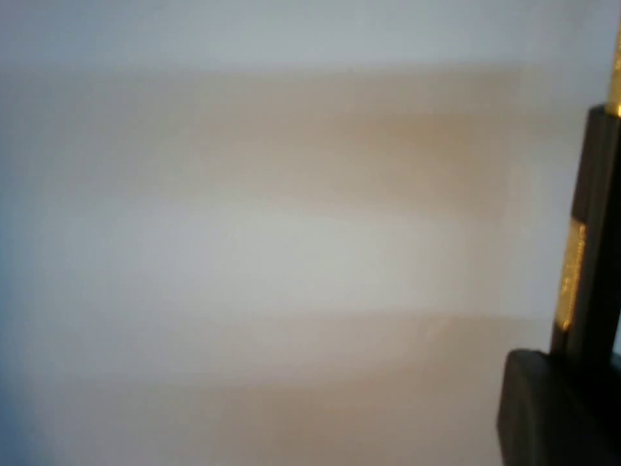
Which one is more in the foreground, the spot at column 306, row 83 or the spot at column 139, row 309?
The spot at column 306, row 83.

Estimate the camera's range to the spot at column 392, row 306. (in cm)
About 14.1cm.

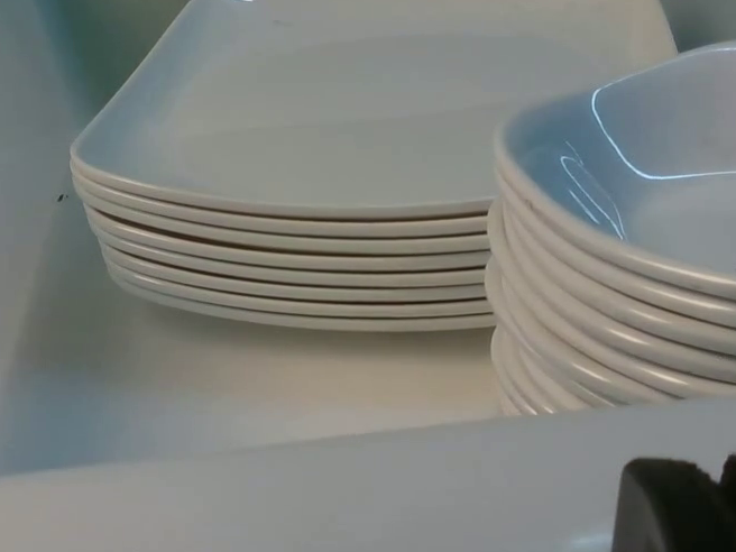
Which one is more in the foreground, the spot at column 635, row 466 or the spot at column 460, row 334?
The spot at column 635, row 466.

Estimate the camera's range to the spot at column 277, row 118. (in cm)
About 44.6cm.

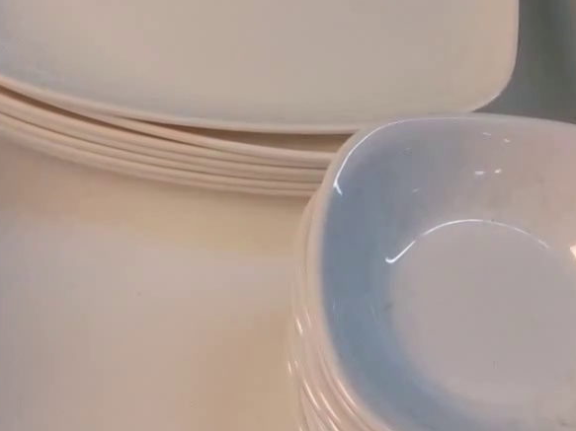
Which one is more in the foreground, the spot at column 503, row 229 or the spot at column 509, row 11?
The spot at column 503, row 229.

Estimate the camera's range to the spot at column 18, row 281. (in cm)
About 38.8cm.

